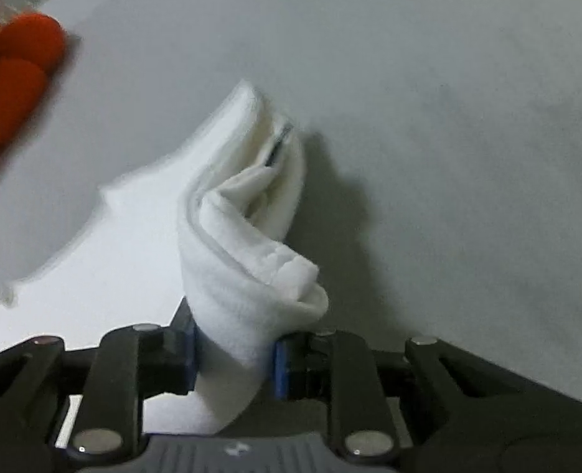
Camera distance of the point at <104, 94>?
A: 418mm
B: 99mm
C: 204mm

A

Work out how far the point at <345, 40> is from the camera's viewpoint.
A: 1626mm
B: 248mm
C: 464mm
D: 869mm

B

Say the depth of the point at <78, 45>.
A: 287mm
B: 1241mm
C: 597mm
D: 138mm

C

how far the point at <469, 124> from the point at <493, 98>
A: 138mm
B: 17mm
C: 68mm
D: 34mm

B

